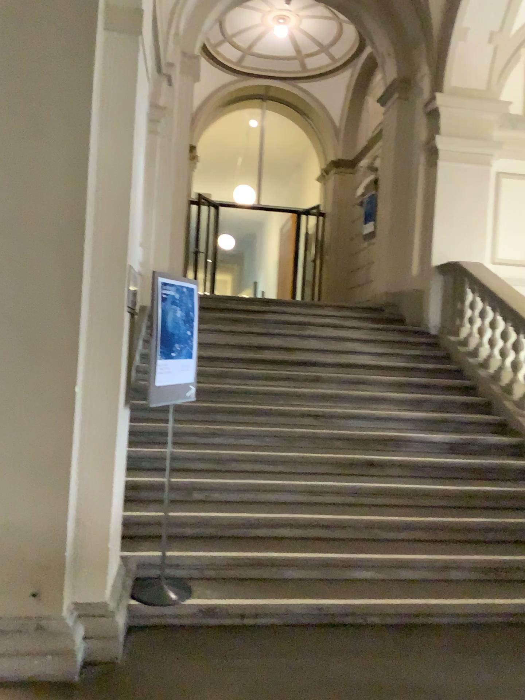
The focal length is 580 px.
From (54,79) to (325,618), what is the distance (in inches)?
124

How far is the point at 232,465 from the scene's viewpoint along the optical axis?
4441mm

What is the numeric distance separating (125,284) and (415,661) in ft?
8.01

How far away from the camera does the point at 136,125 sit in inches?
118

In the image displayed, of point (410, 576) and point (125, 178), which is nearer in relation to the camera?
point (125, 178)

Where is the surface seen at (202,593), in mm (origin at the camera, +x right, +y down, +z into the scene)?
(-340, 1445, 3344)

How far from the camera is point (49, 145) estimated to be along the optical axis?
272 cm

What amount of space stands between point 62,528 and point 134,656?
77 centimetres

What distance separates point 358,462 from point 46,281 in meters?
2.93

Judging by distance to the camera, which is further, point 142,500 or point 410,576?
point 142,500

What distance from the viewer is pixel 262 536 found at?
3869 mm

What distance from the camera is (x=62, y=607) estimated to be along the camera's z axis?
8.98 ft

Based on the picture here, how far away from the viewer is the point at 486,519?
4.20 m

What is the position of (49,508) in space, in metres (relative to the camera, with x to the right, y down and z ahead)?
(-0.99, 0.78, 2.71)

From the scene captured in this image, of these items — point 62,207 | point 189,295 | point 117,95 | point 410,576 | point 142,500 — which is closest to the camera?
point 62,207

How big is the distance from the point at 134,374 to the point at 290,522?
1.56 meters

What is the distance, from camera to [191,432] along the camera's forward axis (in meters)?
4.73

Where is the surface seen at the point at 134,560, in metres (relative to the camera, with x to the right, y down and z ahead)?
(-0.78, 1.33, 3.55)

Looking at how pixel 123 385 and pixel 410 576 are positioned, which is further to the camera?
pixel 410 576

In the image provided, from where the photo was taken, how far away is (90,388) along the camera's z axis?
9.46 feet

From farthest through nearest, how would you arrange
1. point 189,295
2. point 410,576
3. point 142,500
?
point 142,500 > point 410,576 > point 189,295

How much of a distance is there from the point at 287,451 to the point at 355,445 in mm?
617

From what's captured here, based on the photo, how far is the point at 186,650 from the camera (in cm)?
295
